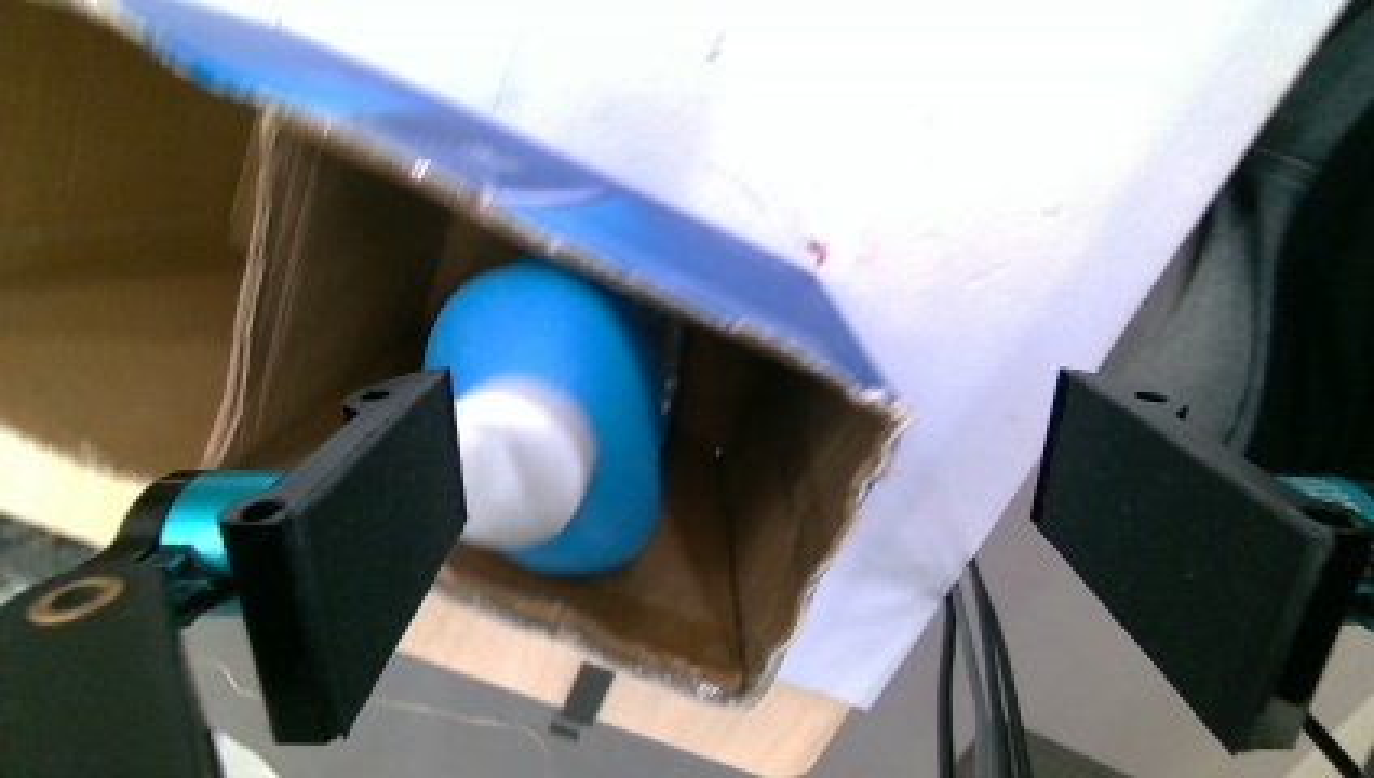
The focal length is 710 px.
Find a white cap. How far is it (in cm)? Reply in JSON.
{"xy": [526, 442], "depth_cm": 13.3}
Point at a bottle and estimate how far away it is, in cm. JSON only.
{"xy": [542, 345], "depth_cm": 15.5}
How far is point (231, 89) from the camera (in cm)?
14.1
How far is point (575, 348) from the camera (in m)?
0.157
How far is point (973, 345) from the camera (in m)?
0.329
